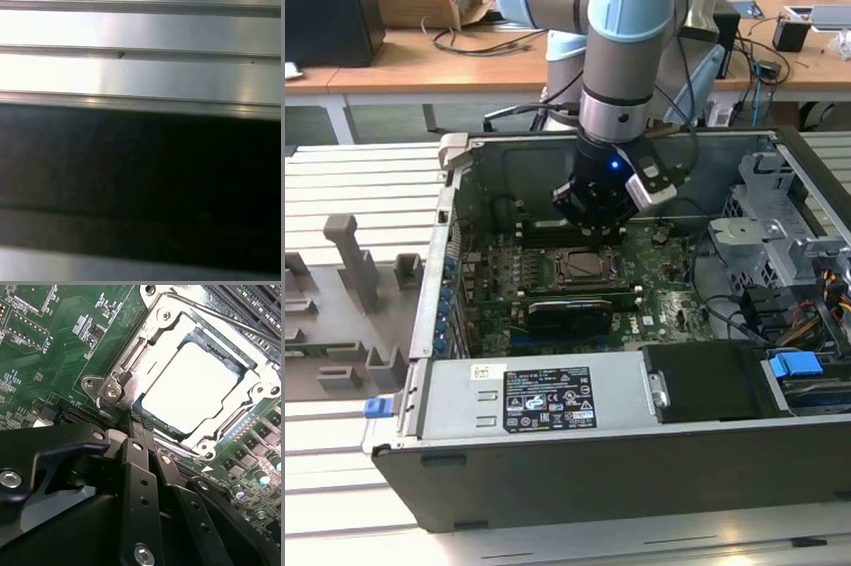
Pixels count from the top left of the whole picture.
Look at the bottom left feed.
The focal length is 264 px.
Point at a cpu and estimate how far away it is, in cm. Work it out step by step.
Location: (189, 384)
Edge pixels: (167, 423), (215, 358)
Span in pixels = √((215 − 167)² + (423 − 358)²) = 81 px
Real span ≈ 4.4 cm
Depth = focal length × real span ÷ span in pixels = 264 × 4.4 ÷ 81 = 14.3 cm
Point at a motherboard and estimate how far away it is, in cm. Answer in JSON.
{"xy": [36, 357], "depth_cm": 14.0}
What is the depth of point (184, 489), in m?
0.10
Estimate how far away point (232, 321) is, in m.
0.13
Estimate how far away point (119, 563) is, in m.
0.06
